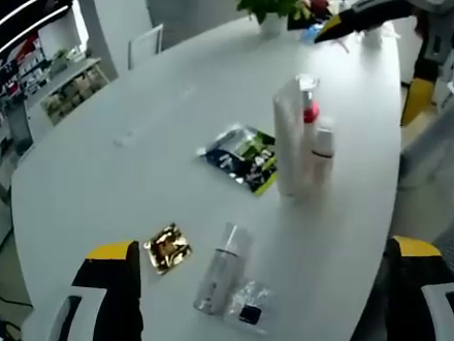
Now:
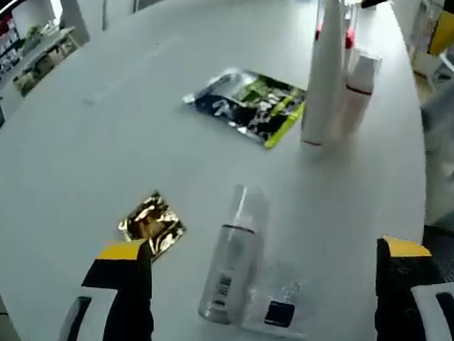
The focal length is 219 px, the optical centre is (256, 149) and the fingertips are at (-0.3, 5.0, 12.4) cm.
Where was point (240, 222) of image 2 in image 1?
[229, 248]
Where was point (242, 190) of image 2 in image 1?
[233, 227]
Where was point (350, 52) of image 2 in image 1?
[312, 125]
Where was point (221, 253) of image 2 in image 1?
[213, 268]
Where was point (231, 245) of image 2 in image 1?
[220, 263]
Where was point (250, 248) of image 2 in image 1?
[231, 266]
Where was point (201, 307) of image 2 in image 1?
[196, 302]
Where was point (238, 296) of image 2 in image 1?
[221, 297]
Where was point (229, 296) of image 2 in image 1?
[214, 296]
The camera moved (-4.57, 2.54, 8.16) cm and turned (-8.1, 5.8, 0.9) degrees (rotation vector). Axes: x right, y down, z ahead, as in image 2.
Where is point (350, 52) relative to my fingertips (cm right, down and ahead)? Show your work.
Match in image 1: (312, 125)
Lens distortion: too large to triangulate
Estimated depth ~ 17.6 cm
Right of the camera ~ 8.8 cm
Down from the camera ~ -9.0 cm
From the fingertips = (right, down, depth) - fingertips = (8.8, -9.0, 17.6) - (-0.3, 5.0, 12.4) = (9.1, -14.0, 5.2) cm
Between the fingers? no
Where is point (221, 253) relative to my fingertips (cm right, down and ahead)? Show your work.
Match in image 1: (213, 268)
Lens distortion: too large to triangulate
Estimated depth ~ 15.7 cm
Right of the camera ~ -2.7 cm
Down from the camera ~ 8.2 cm
From the fingertips = (right, down, depth) - fingertips = (-2.7, 8.2, 15.7) - (-0.3, 5.0, 12.4) = (-2.4, 3.2, 3.3) cm
Between the fingers? no
